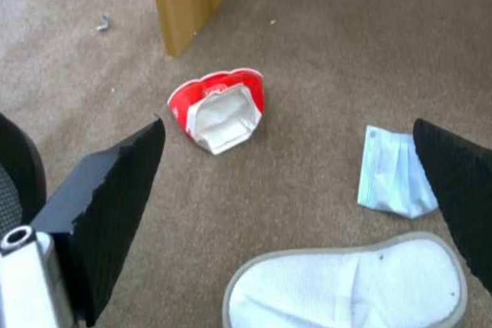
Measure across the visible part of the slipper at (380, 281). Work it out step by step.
True size ≈ 27.2 cm
Edge pixels: (230, 281), (465, 281)
Size in the image = 465 - 230 = 235 px
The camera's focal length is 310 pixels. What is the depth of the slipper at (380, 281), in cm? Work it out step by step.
Depth = focal length × true size / size in the image = 310 × 27.2 / 235 = 35.9 cm
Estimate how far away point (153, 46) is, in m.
0.605
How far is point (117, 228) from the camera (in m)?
0.087
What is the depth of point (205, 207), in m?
0.414
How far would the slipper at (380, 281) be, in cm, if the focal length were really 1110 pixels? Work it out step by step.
Depth = focal length × true size / size in the image = 1110 × 27.2 / 235 = 128.5 cm
